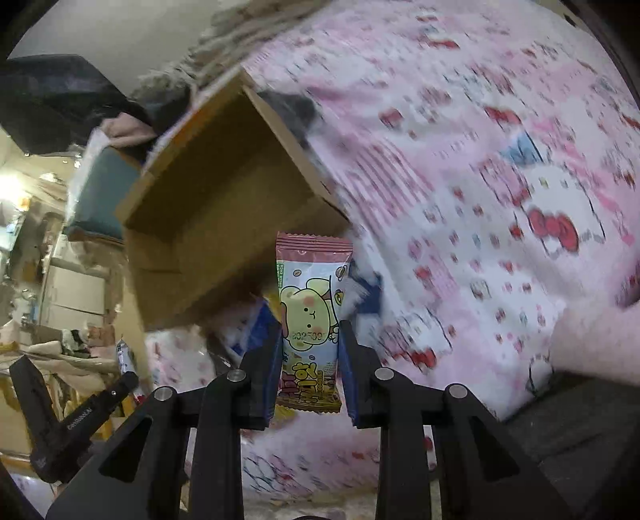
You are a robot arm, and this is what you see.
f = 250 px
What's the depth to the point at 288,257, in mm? Approx. 121 mm
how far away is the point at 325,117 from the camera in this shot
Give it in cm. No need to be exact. Approx. 31 cm
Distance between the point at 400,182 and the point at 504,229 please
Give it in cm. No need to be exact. Approx. 12 cm
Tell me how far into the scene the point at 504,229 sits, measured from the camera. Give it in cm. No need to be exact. Approx. 17 cm
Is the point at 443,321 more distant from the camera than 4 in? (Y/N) Y
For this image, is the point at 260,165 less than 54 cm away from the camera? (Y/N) Y
